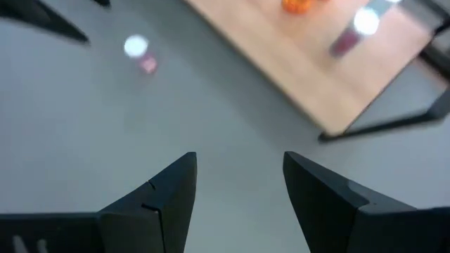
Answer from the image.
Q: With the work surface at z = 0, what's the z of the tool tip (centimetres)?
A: 20.8 centimeters
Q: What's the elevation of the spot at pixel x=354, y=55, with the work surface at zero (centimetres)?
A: 4.9 centimeters
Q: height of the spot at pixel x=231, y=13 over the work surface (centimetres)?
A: 4.6 centimeters
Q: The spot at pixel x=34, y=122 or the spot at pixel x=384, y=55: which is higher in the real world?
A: The spot at pixel x=384, y=55
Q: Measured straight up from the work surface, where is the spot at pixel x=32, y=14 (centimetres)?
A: 16.0 centimeters
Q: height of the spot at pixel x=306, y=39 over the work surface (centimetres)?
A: 4.7 centimeters
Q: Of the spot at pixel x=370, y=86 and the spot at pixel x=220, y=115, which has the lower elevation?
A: The spot at pixel x=220, y=115
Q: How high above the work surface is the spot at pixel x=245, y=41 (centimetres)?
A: 4.5 centimeters
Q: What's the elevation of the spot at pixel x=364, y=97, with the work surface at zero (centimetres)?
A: 4.8 centimeters
